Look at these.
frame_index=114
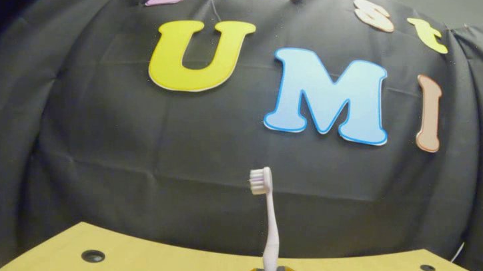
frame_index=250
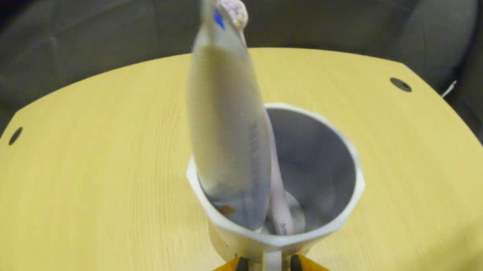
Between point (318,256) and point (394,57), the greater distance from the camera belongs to point (394,57).
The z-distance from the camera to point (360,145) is 254 millimetres.
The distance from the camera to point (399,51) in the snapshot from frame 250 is 523 millimetres.
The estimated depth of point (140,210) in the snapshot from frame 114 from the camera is 501 millimetres.
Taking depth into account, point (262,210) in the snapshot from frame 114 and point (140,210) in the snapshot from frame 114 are 337 millimetres apart.
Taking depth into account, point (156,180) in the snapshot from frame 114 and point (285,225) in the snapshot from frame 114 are 364 millimetres apart.
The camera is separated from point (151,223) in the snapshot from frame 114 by 498 millimetres.
